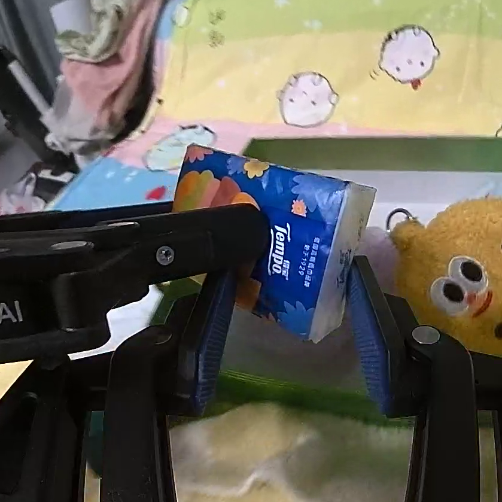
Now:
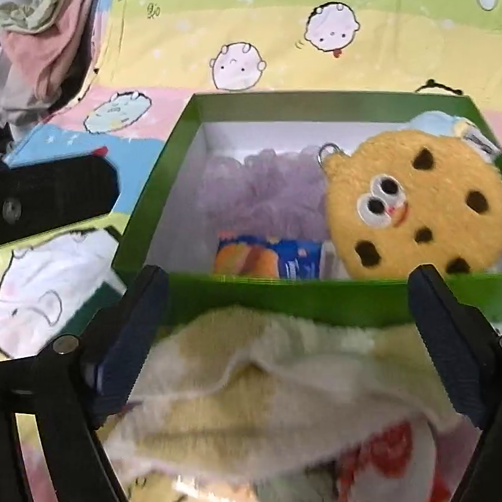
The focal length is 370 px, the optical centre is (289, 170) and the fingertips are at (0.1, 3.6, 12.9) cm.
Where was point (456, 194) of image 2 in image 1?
out of view
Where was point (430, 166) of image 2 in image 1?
out of view
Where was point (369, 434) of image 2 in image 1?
out of view
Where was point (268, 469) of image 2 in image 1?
out of view
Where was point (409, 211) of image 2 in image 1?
[492, 301]
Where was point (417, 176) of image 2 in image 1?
out of view
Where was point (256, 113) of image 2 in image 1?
[328, 161]
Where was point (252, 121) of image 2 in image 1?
[319, 169]
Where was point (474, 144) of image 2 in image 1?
out of view
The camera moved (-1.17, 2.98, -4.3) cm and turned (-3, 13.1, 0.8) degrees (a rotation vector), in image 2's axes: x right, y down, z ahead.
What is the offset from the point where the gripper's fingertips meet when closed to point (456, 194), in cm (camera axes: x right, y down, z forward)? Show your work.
Same point in image 1: out of view, so can't triangulate
Depth ≈ 20.3 cm
Right of the camera ≈ 9.9 cm
Down from the camera ≈ 1.4 cm
From the fingertips = (right, down, depth) - fingertips = (9.9, 1.4, 20.3) - (0.1, 3.6, 12.9) = (9.8, -2.2, 7.4) cm
Would the fingertips close on that exact spot? no
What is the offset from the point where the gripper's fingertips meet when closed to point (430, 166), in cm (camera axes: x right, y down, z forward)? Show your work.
Same point in image 1: out of view, so can't triangulate
Depth ≈ 20.9 cm
Right of the camera ≈ 8.4 cm
Down from the camera ≈ -0.2 cm
From the fingertips = (right, down, depth) - fingertips = (8.4, -0.2, 20.9) - (0.1, 3.6, 12.9) = (8.3, -3.8, 8.0) cm
Would the fingertips close on that exact spot? no
